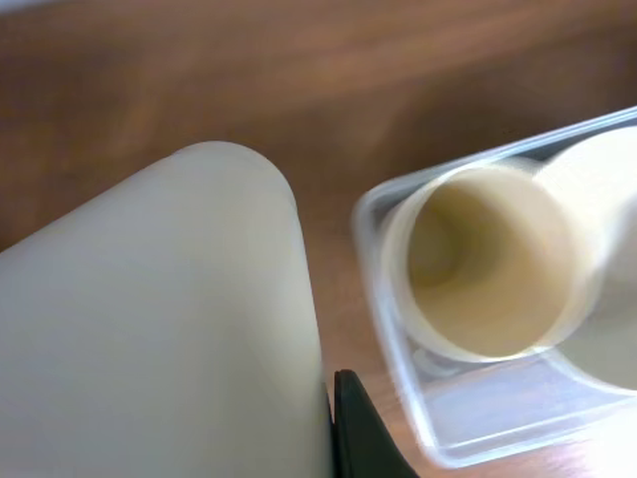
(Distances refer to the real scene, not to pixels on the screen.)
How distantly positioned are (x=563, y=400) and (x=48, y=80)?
0.51 metres

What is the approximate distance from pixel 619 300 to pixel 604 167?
0.10 metres

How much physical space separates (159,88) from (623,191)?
14.92 inches

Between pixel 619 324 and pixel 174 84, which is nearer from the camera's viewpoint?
pixel 619 324

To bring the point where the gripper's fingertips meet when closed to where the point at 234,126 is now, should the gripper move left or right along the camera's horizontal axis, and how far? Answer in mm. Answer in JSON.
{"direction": "left", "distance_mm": 72}

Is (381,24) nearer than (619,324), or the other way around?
(619,324)

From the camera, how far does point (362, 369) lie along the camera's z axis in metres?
0.36

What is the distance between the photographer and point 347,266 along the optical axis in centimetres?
36.0

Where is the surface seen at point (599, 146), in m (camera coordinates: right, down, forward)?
(0.182, -0.060, 0.271)

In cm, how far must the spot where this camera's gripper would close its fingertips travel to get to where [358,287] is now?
26.7

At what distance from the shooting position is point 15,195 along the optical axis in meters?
0.37

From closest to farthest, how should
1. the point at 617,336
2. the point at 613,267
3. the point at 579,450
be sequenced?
the point at 617,336 → the point at 613,267 → the point at 579,450

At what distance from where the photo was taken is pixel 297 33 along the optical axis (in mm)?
354

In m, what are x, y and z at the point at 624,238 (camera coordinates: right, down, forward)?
(0.238, 0.000, 0.326)

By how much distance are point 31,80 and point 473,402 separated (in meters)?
0.46

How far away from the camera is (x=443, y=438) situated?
1.190ft

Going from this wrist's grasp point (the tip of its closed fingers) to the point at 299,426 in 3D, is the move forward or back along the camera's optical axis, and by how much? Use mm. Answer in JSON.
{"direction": "back", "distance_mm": 27}

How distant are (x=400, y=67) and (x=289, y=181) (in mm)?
130

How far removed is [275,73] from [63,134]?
187mm

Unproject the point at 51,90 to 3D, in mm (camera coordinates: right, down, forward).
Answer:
(-225, -124, 366)

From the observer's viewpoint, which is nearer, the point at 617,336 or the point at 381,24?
the point at 617,336

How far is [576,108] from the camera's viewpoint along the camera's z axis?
344mm

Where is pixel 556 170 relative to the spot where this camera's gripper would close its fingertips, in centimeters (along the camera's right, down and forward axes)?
(15.6, -7.9, 18.4)

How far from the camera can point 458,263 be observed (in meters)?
0.34

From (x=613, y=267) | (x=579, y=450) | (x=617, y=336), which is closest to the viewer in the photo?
(x=617, y=336)

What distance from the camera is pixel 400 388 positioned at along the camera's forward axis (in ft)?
1.19

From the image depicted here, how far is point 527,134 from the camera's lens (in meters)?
0.35
